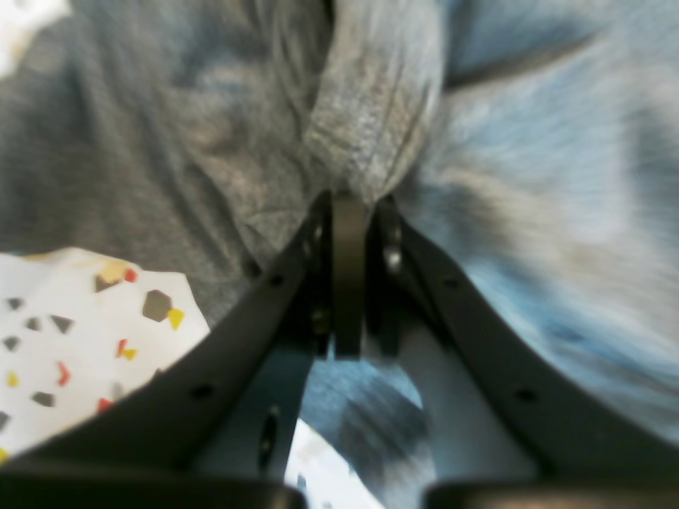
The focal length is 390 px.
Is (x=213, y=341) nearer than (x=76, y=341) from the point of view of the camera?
Yes

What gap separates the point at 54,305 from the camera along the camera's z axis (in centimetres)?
17.6

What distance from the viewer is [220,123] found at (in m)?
0.146

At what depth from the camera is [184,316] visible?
17.0 cm

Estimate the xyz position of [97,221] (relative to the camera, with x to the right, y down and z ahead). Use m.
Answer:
(-0.095, -0.013, 0.159)

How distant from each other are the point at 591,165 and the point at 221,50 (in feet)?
0.462

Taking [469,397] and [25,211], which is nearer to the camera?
[469,397]

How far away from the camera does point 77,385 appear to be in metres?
0.181

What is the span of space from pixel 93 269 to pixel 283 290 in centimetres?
12.6

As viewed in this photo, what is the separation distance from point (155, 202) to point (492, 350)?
0.449 feet

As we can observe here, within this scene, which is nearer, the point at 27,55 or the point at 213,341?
the point at 213,341

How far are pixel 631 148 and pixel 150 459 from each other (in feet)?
0.554

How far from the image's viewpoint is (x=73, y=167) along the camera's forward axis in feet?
0.508

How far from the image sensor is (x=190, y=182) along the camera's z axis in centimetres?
15.1

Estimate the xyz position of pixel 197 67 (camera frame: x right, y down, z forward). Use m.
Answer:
(-0.052, -0.068, 0.145)

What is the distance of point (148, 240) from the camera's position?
157 millimetres

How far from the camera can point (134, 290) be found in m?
0.170
